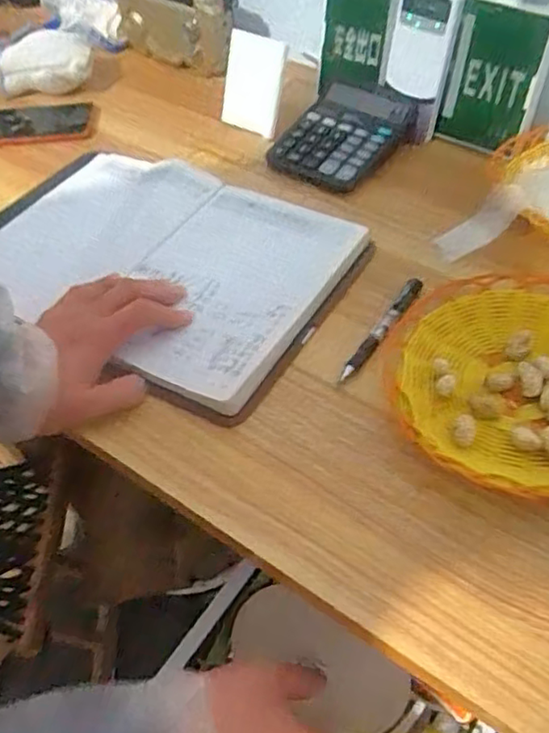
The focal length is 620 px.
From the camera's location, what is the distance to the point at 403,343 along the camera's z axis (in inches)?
19.52

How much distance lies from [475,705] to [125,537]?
2.313ft

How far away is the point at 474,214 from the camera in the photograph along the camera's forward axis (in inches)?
24.25

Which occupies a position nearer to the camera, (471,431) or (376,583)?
(376,583)

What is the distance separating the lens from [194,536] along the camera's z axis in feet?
3.007

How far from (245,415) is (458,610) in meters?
0.215

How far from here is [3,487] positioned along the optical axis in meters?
0.976

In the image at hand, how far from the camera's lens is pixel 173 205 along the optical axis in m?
0.658

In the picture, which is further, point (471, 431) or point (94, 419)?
point (94, 419)

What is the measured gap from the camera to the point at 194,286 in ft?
1.885

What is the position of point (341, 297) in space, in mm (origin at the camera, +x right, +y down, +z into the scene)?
(65, -60, 581)

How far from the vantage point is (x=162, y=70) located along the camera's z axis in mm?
887

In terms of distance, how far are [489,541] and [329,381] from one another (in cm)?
17.7

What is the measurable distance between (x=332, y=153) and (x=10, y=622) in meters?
0.722

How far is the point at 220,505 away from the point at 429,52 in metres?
0.542

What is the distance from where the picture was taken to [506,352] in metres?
0.497

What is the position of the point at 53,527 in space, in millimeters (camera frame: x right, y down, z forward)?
(-327, 248, 932)

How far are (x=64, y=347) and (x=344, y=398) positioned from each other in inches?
8.69

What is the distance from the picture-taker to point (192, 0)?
80.7 cm

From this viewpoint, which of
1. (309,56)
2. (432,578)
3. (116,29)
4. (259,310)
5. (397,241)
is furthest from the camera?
(116,29)

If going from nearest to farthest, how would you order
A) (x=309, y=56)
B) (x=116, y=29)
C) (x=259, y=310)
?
(x=259, y=310) → (x=309, y=56) → (x=116, y=29)

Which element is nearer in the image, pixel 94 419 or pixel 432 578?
pixel 432 578

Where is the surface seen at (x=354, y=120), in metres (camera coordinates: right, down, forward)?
(0.096, -0.275, 0.731)
